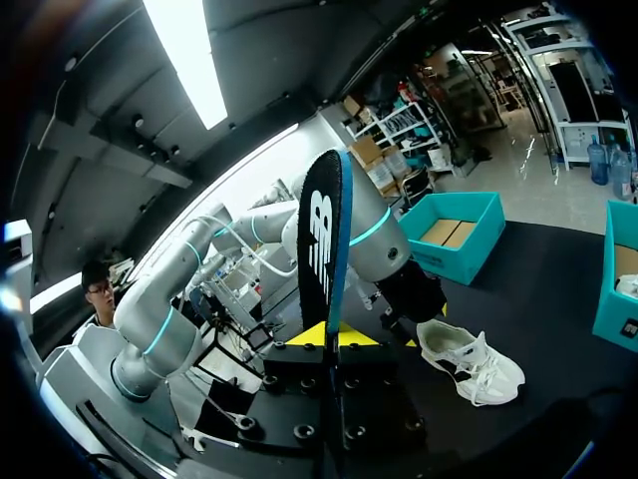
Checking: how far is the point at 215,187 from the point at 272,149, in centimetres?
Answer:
157.1 centimetres
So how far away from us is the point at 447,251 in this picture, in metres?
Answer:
0.509 metres
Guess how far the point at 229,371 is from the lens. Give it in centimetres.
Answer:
238.3 centimetres
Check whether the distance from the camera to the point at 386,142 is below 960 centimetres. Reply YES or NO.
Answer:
YES
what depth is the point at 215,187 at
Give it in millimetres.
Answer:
4045 millimetres
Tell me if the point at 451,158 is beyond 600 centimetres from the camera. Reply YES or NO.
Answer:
NO
